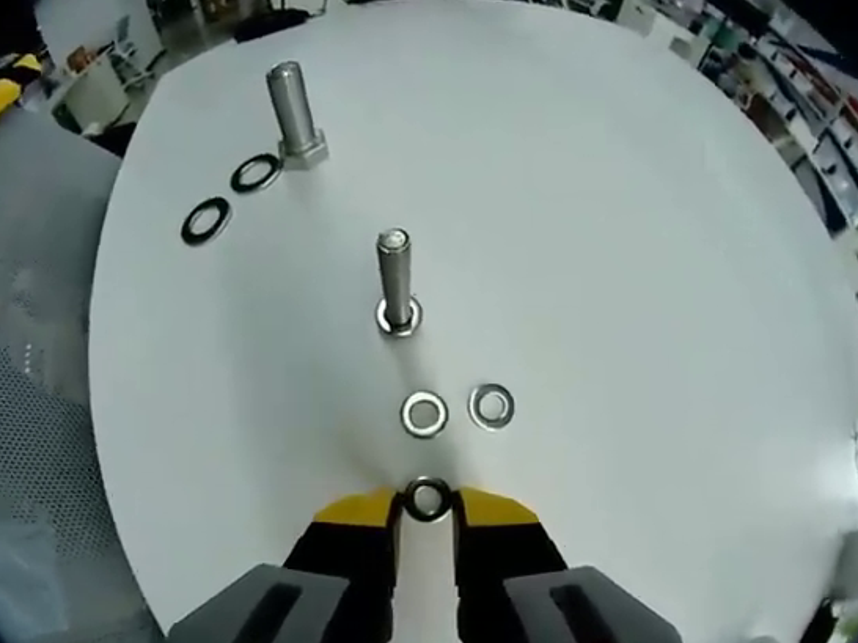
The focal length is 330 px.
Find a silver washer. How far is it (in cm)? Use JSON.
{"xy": [484, 392], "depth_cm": 13.6}
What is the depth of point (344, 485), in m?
0.124
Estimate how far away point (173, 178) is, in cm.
18.0
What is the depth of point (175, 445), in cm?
12.5
